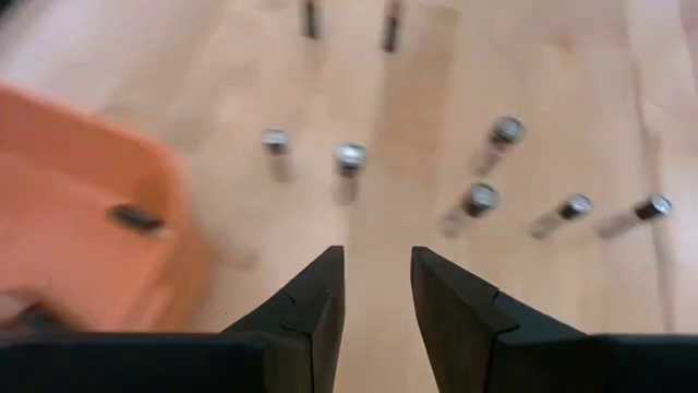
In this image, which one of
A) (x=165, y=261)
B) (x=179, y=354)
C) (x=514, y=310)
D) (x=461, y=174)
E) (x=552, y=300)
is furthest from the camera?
(x=461, y=174)

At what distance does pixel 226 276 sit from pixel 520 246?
0.17 m

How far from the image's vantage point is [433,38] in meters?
0.28

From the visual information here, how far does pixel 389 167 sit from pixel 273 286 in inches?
4.04

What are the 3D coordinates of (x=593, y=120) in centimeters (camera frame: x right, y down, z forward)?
(17.3, -5.7, 25.0)

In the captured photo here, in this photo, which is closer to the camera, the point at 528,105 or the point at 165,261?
the point at 165,261

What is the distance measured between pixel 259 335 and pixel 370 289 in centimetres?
16.9

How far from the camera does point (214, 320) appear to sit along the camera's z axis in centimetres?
18.9

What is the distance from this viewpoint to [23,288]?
0.19 metres

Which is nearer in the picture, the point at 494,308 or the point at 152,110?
the point at 494,308

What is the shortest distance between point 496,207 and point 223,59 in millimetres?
219

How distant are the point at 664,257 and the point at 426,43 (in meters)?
0.21

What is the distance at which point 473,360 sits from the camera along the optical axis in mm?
66

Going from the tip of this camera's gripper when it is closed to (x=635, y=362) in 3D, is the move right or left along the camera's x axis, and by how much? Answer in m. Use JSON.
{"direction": "right", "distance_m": 0.019}

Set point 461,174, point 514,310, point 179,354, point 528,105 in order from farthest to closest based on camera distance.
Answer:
point 528,105
point 461,174
point 514,310
point 179,354

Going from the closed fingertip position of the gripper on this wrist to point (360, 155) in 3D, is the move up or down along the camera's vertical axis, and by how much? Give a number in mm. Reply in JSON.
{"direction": "up", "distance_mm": 41}

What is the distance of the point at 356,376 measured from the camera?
18.1 cm

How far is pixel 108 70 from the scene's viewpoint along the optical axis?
252 mm

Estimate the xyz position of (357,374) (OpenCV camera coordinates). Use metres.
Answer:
(0.003, 0.090, 0.182)

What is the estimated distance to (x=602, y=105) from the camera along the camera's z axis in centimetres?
25.6

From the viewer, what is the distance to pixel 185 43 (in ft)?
0.87

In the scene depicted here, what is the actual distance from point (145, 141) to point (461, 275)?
0.13m

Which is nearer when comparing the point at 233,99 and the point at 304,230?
the point at 304,230

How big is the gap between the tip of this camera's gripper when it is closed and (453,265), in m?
0.03

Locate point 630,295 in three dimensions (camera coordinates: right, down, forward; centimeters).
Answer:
(16.2, 5.5, 20.3)

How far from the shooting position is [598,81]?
26.4 centimetres

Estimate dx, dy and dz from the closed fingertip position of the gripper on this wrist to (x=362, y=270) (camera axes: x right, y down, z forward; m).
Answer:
(-0.004, 0.021, 0.093)
